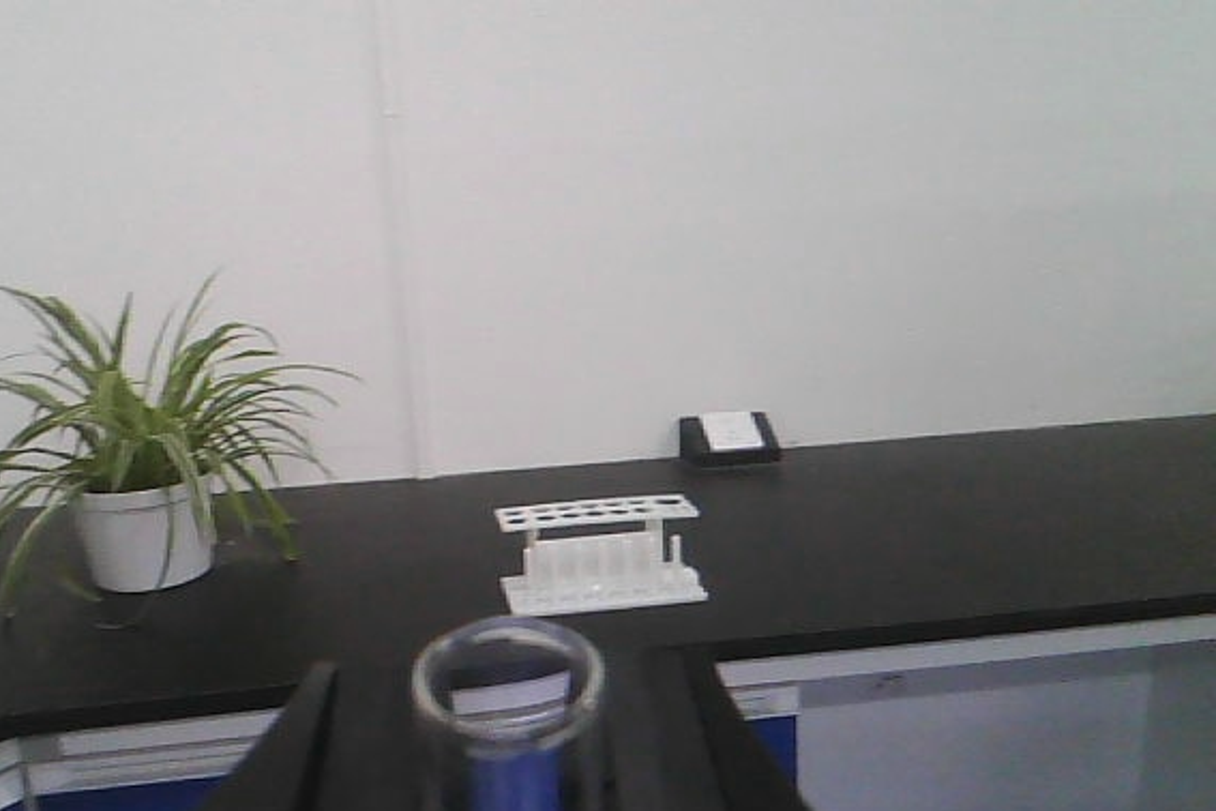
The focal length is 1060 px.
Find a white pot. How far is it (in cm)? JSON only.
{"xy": [127, 531], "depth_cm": 122.0}
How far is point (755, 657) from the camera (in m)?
1.066
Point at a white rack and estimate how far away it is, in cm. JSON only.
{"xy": [608, 569], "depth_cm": 118.2}
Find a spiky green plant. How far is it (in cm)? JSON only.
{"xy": [217, 408], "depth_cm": 127.5}
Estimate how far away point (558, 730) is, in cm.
9.8
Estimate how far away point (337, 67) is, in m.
1.548
